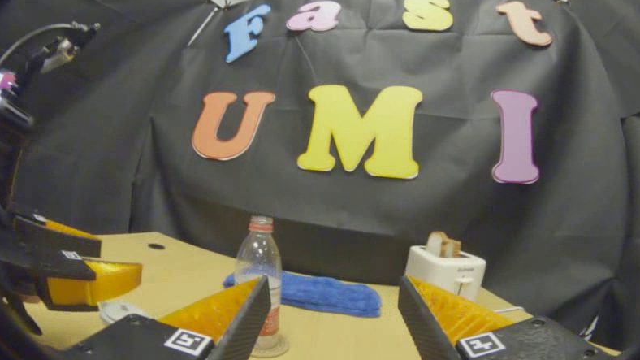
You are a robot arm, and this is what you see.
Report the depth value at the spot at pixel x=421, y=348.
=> Its depth is about 8.7 centimetres.
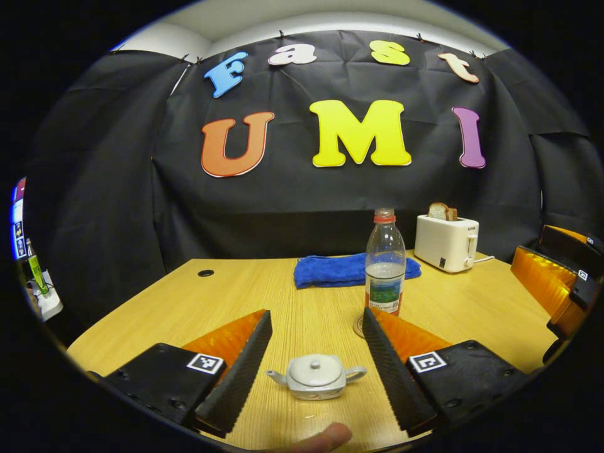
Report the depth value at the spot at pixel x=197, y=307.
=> Its depth is about 35.7 centimetres.
